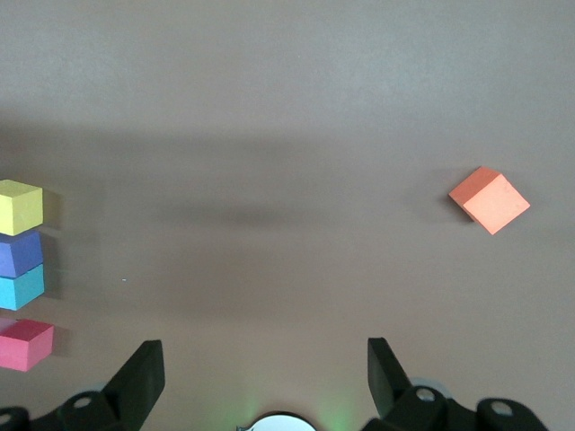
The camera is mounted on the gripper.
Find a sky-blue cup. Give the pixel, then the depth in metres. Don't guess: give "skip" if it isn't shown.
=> skip
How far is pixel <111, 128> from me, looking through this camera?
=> 0.523 metres
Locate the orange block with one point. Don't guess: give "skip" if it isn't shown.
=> <490, 200>
